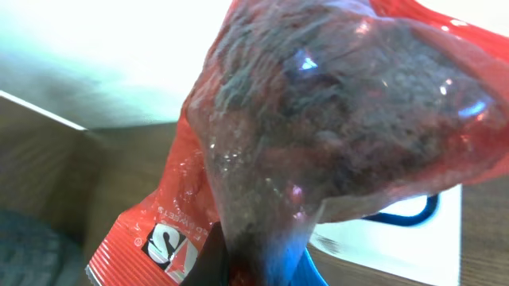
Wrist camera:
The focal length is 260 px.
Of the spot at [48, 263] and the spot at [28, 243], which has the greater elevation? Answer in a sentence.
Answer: The spot at [28, 243] is higher.
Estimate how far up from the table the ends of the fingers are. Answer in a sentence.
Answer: I'd estimate 5.4 inches.
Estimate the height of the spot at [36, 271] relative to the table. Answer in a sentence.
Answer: It's 1.9 inches up.
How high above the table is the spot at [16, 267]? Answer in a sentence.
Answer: Its height is 3.0 inches.
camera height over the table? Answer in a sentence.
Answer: It's 8.6 inches up.
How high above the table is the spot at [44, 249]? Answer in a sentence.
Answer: It's 2.0 inches up.
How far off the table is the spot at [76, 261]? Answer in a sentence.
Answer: Its height is 0.0 inches.
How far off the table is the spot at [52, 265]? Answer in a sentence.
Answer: It's 1.2 inches up.
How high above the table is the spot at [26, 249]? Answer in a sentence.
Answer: Its height is 2.9 inches.
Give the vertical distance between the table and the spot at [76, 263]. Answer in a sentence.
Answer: It's 0.0 inches up.
